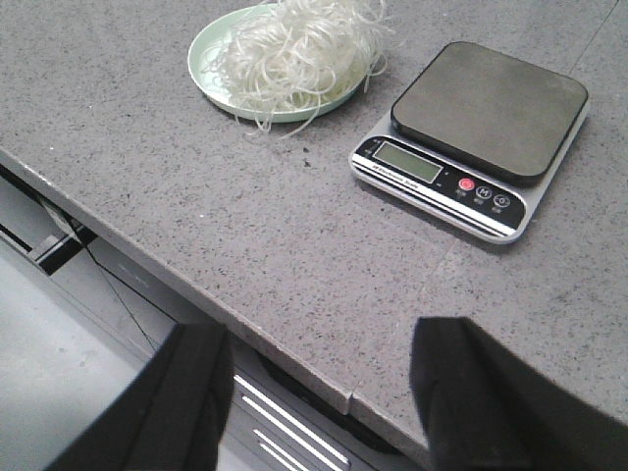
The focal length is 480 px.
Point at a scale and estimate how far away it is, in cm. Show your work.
Pixel: (469, 146)
Endpoints: (401, 96), (554, 173)
Size in pixels = √((554 - 401)² + (173 - 96)²) = 171 px
True size ≈ 14.1 cm
Distance from the camera = focal length × true size / size in pixels = 480 × 14.1 / 171 = 39.6 cm
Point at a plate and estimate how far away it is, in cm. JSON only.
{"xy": [214, 34], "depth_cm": 52.2}
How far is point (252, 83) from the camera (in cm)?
42.1
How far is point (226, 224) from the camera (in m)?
0.386
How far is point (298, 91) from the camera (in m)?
0.421
